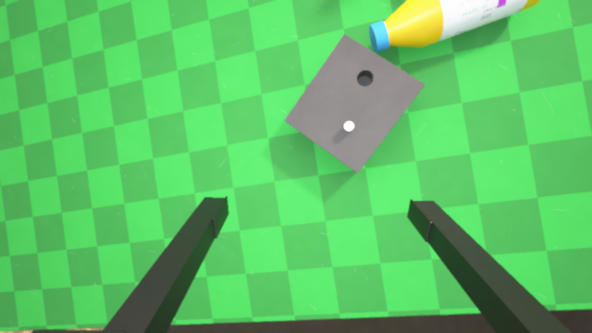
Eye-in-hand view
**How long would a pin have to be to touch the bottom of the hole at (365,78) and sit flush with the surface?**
1.9 centimetres

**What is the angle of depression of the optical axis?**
79 degrees

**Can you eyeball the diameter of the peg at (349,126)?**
1.0 centimetres

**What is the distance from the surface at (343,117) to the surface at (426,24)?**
12.1 centimetres

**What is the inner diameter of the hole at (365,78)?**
1.8 centimetres

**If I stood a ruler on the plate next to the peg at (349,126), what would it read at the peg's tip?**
1.3 centimetres

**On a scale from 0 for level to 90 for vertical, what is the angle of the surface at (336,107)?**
0 degrees

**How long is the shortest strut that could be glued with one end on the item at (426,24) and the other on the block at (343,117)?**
0.7 centimetres

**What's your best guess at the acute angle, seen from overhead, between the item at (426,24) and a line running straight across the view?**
17 degrees

